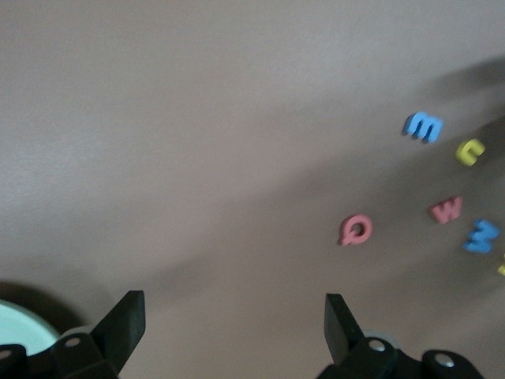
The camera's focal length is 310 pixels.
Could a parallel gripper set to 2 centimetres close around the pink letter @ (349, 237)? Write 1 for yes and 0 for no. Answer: 0
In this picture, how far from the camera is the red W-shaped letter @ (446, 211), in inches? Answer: 13.9 inches
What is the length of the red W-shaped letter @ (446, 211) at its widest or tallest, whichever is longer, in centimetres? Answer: 3.5 centimetres
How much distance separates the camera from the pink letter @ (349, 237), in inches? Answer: 13.4 inches
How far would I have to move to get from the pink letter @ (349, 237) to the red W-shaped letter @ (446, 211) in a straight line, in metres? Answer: 0.121 metres
